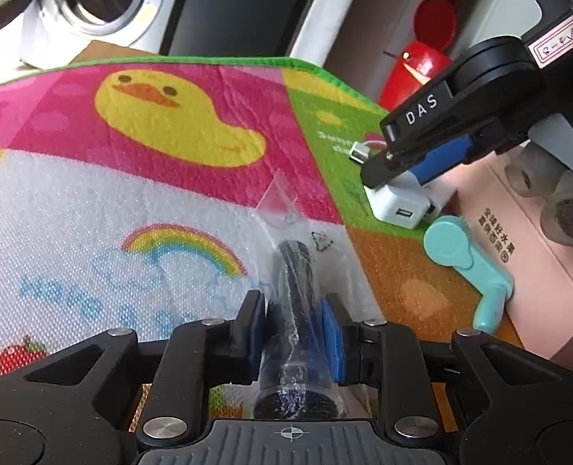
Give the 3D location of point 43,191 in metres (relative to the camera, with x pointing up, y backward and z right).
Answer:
(0.017, -0.170, -0.110)

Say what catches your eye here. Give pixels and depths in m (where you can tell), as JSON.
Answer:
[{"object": "pink box", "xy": [550, 281], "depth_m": 0.220}, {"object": "clear plastic bag", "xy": [298, 281]}, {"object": "teal hand fan", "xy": [470, 264], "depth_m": 0.250}, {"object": "colourful play mat", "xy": [61, 177], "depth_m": 0.181}]

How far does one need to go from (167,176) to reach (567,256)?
0.767 ft

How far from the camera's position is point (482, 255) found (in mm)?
250

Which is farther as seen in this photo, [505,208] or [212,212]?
[505,208]

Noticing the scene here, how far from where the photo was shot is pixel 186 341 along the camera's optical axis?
0.093 meters

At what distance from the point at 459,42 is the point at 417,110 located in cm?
162.9

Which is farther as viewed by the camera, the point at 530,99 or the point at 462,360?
the point at 530,99

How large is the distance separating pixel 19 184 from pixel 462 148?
238 millimetres

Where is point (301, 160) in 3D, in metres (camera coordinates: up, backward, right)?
(0.051, -0.297, 0.011)

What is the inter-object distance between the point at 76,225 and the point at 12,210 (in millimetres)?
30

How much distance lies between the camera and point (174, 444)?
6.0 cm

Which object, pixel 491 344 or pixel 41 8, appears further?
pixel 41 8

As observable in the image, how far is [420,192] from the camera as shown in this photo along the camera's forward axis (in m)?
0.272

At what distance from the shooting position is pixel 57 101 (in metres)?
0.229

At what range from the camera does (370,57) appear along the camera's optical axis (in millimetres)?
1343

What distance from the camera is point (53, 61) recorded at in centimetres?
124.3

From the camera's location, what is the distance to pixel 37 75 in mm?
261
